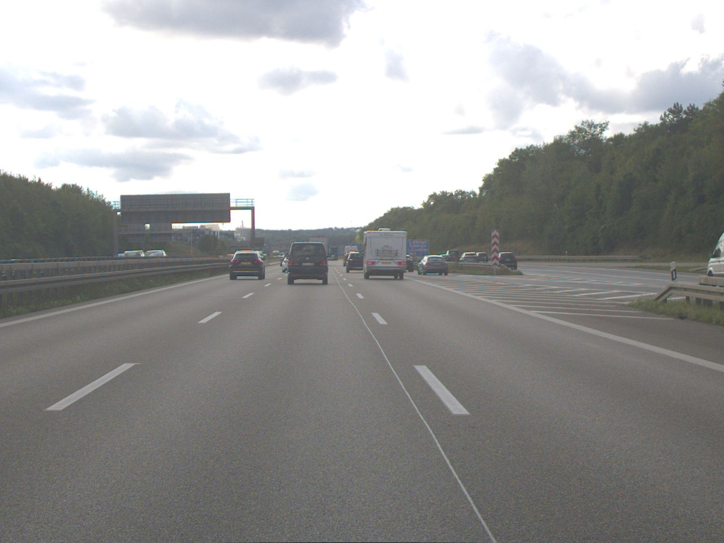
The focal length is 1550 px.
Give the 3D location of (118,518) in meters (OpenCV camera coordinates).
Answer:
(-1.37, 1.39, 8.75)

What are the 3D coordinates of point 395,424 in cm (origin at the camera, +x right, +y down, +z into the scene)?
(29, 133, 1358)

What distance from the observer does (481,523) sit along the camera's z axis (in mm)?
8779

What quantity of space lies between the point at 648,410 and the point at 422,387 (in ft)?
11.0

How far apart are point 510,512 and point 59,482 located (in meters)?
3.00

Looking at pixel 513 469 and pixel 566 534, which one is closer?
pixel 566 534

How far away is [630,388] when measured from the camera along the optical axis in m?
17.6

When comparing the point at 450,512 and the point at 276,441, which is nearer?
the point at 450,512

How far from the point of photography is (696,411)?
1503 centimetres

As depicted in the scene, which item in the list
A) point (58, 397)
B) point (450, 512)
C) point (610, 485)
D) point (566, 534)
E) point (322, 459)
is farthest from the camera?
point (58, 397)

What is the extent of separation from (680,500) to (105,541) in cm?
368

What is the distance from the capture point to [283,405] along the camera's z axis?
15.3m

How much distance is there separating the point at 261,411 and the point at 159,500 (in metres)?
5.21

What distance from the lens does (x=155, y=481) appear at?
10.1m

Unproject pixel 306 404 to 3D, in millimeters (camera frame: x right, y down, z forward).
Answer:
(-551, 1309, 15322)

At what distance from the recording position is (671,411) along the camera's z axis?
15223 millimetres

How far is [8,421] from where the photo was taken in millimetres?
13529

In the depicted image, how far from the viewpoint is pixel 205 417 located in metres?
14.0

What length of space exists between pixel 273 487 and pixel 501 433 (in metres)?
3.57

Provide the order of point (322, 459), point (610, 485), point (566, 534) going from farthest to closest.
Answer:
1. point (322, 459)
2. point (610, 485)
3. point (566, 534)

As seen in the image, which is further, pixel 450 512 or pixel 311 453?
pixel 311 453

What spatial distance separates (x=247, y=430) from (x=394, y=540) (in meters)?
5.00

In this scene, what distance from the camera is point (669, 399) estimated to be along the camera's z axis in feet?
53.2
